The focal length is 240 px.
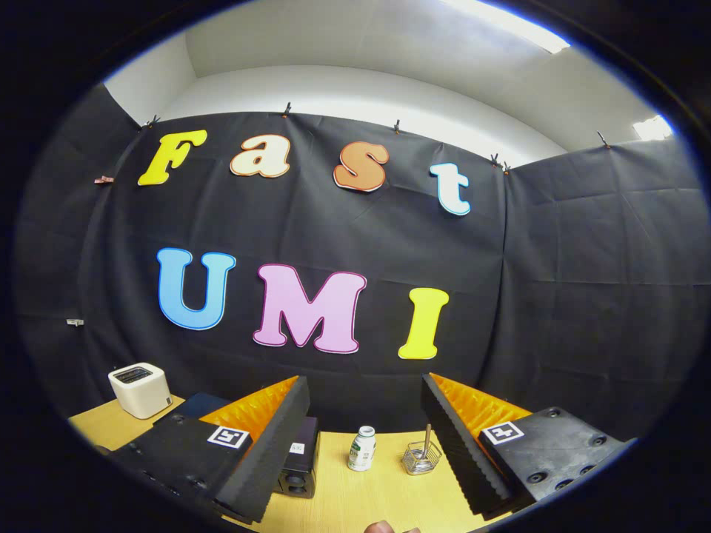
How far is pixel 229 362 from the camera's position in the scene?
683 mm

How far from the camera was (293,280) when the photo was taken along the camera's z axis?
73.8 cm

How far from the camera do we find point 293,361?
720 millimetres

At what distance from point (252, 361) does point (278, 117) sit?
1.045 meters

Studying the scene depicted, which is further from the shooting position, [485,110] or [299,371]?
[485,110]

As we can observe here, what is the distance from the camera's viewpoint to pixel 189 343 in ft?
2.169

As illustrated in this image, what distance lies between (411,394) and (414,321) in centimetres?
33.2

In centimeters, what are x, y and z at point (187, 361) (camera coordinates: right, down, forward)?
(-61.2, 37.9, 64.9)

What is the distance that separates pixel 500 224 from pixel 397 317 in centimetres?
62.9

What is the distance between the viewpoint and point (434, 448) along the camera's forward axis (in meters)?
0.466

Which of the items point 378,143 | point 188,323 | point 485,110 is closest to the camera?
point 188,323

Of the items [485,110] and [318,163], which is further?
[485,110]

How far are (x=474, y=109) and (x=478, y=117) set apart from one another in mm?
92

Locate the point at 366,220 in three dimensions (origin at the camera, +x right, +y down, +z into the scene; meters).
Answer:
(0.037, -0.173, 0.788)

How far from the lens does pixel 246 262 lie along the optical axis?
28.22 inches

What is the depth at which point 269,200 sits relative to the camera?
0.740 meters

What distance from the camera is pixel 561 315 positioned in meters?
0.581
